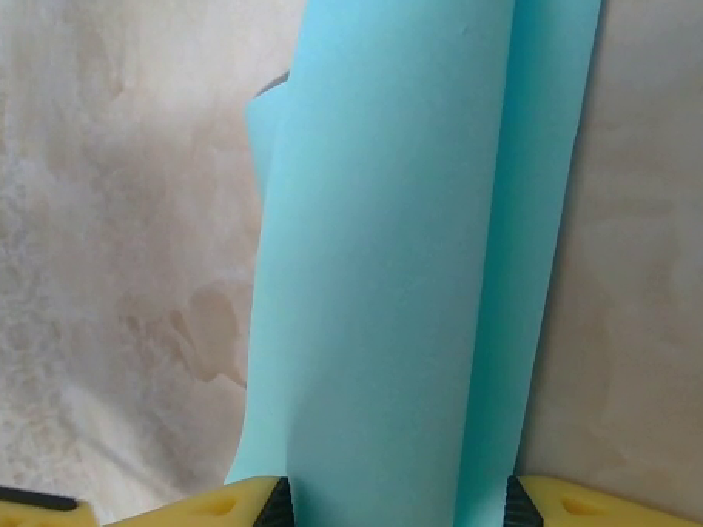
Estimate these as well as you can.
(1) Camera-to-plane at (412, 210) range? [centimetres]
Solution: 7.3 cm.
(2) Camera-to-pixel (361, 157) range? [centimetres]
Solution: 7.3 cm.
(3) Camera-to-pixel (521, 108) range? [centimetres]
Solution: 7.5 cm.
